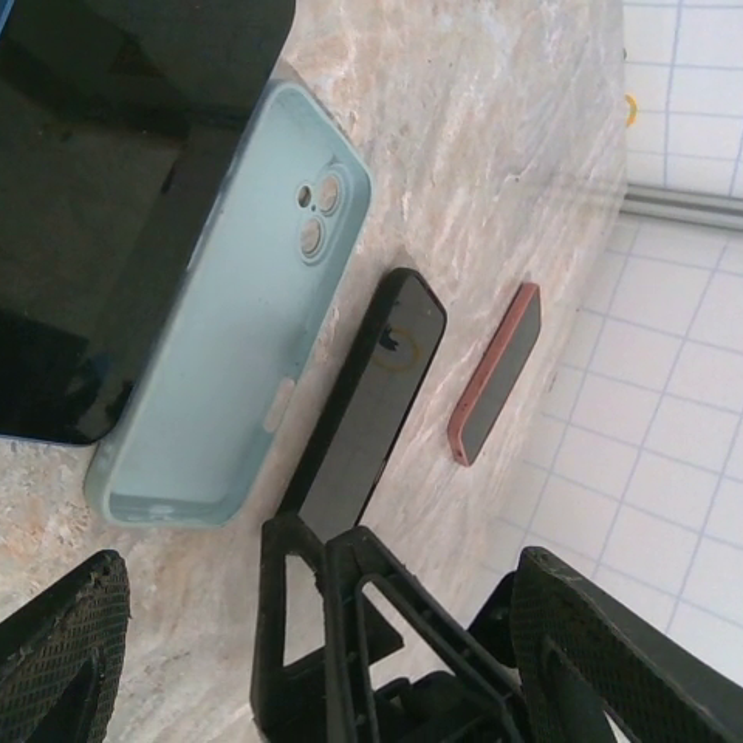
Based on this wrist cam shot, is the pale blue phone case located at (181, 457) left of where the TCP is now? Answer yes or no.
yes
How far is the black phone located at (401, 328) beyond where the jaws currently end, along the gripper axis, in inches? Roughly is fine.
8
Tell me the distance from the viewpoint to the pale blue phone case located at (181, 457). Measure in inches. Roughly is fine.
8
The gripper must shift which way to line up with the black phone located at (401, 328), left or right?
right
